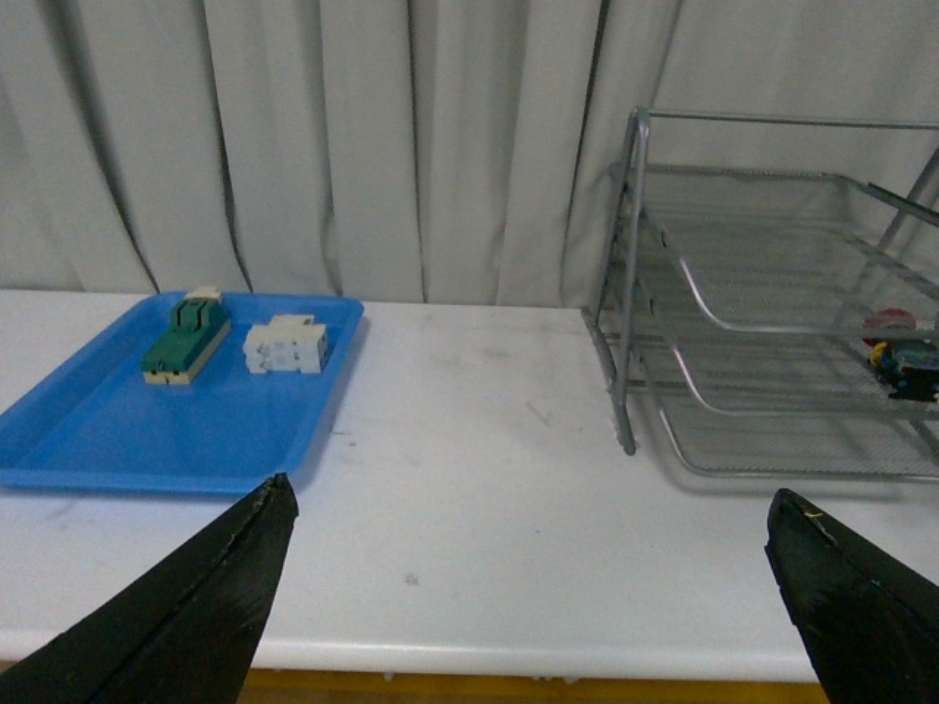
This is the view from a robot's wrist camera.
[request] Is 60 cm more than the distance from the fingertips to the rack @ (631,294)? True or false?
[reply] True.
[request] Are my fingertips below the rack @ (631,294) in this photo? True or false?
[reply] True.
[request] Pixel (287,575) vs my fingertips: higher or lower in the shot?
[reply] Lower.
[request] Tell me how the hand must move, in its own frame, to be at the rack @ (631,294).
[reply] 13.7 cm right, 14.0 cm down, 40.4 cm forward.
